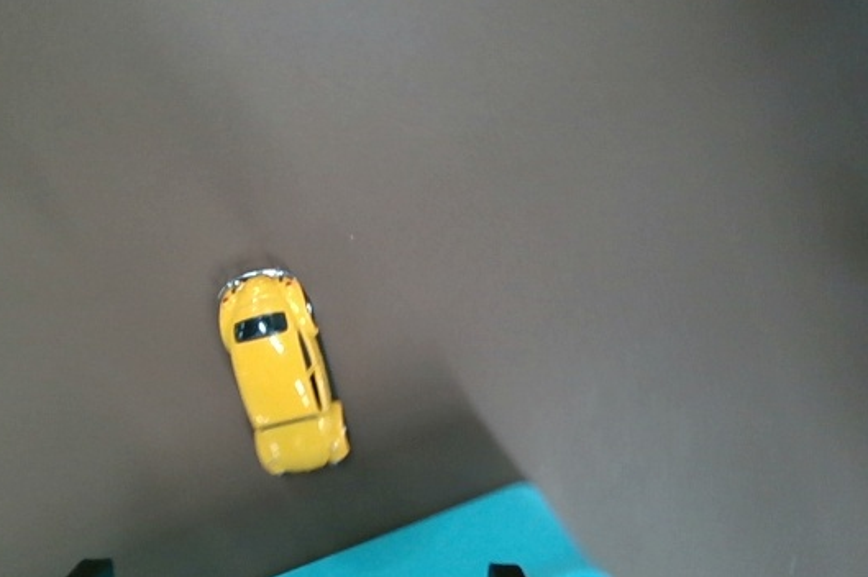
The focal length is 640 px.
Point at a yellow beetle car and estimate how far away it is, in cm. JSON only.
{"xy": [284, 374], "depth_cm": 31.0}
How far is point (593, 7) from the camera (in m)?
0.290
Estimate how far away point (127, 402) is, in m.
0.348
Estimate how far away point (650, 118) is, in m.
0.302
